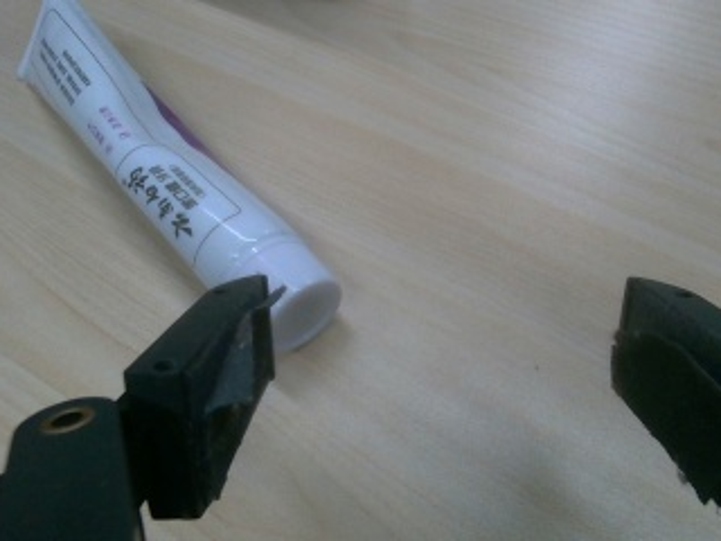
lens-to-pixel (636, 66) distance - 0.210 metres
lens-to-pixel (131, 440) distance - 0.066 metres
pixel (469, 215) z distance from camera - 0.171 metres
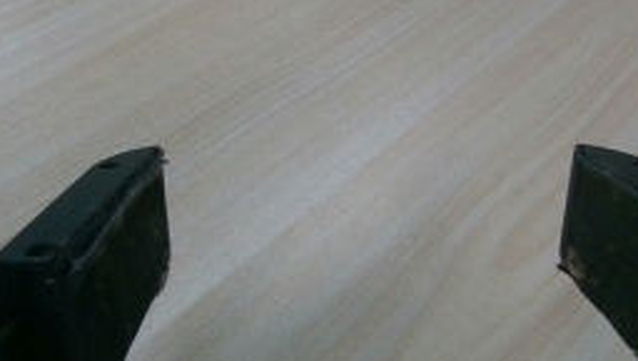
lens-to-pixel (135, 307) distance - 0.084 metres
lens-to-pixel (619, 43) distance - 0.189 metres
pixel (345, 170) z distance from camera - 0.150 metres
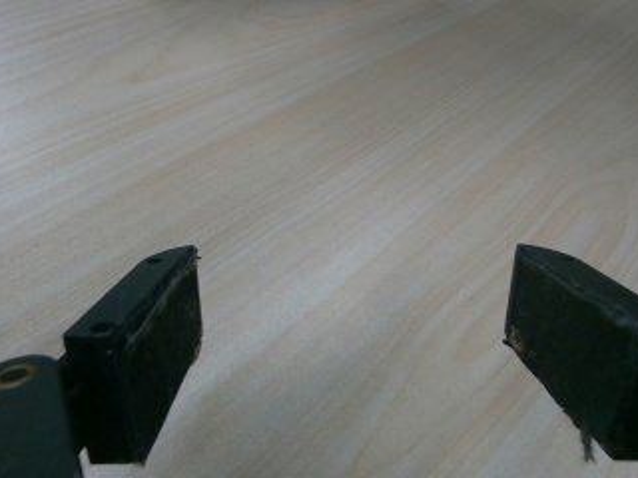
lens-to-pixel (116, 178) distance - 0.161 metres
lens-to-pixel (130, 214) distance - 0.152 metres
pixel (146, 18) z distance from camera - 0.223 metres
